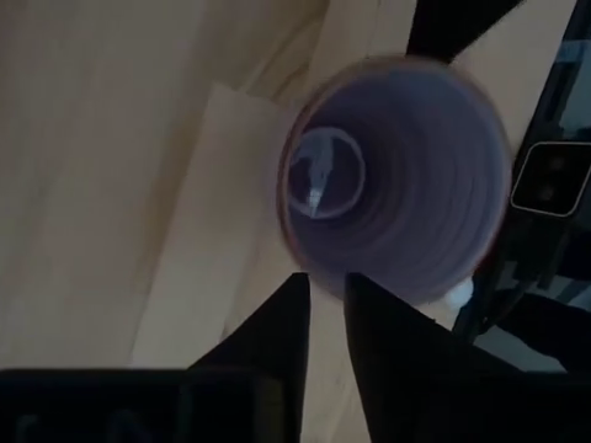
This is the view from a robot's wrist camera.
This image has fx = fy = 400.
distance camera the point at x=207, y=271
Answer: The camera is 23.9 cm from the point at x=207, y=271.
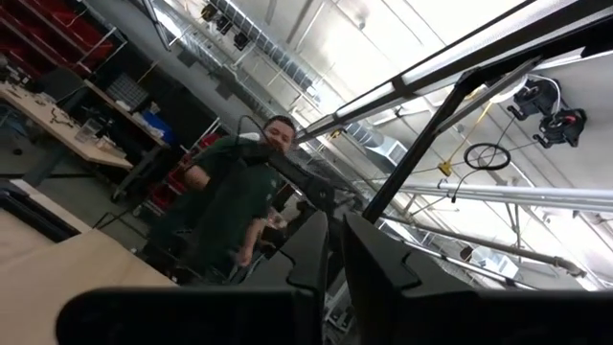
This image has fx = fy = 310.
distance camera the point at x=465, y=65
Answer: The camera is 134.1 cm from the point at x=465, y=65.
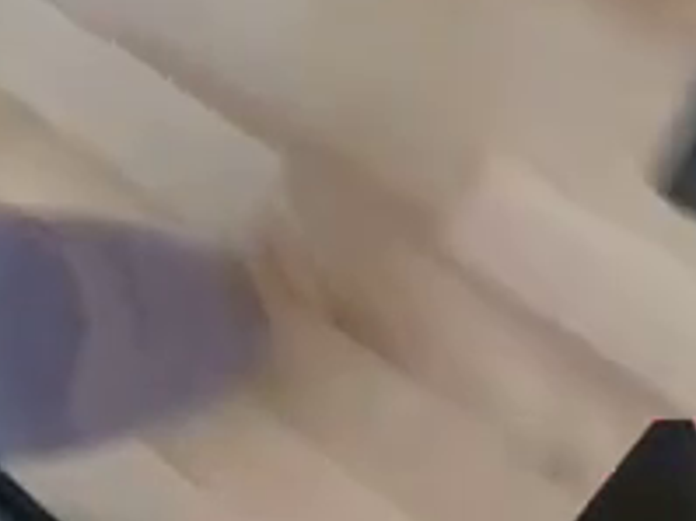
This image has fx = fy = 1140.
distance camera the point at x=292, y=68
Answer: The camera is 47.1 cm from the point at x=292, y=68.
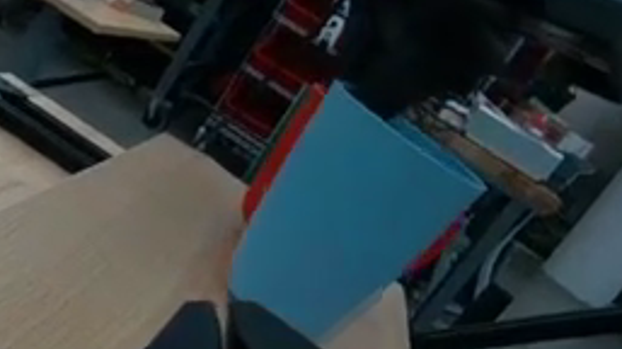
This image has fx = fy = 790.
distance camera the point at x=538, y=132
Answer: The camera is 265.7 cm from the point at x=538, y=132.
